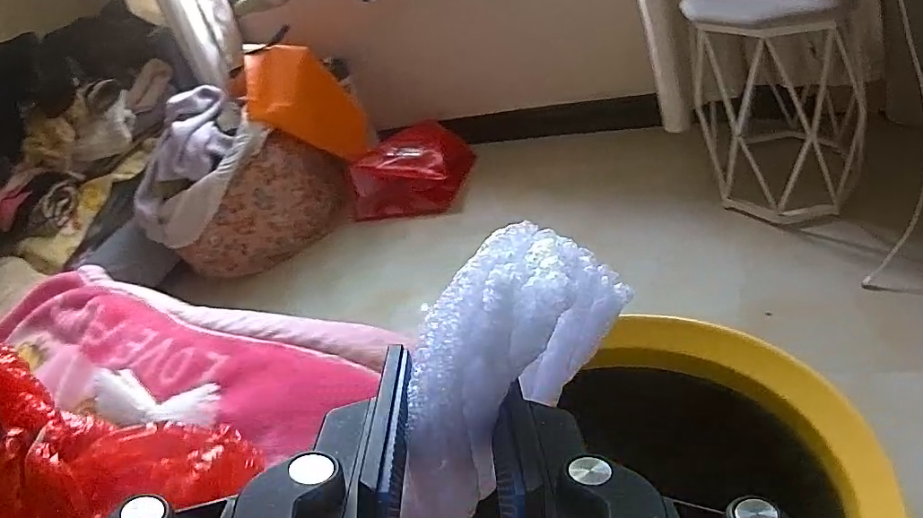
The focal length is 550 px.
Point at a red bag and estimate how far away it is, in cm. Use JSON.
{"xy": [415, 172], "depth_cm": 148.1}
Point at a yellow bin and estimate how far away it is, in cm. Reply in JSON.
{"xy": [729, 358], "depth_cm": 22.3}
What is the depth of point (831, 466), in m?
0.166
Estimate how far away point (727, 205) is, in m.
1.036
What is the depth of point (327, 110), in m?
1.531
